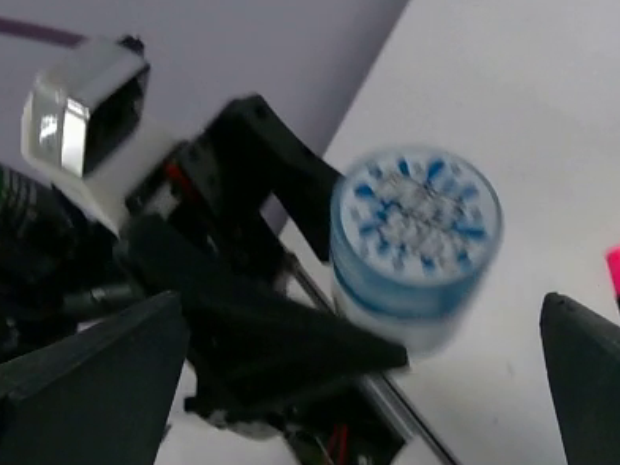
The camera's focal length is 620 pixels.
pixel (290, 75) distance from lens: 751 mm
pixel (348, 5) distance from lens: 741 mm
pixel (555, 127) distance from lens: 492 mm
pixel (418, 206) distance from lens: 224 mm
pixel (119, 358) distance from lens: 118 mm
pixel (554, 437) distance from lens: 414 mm
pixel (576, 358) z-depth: 118 mm
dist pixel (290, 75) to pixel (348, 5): 109 mm
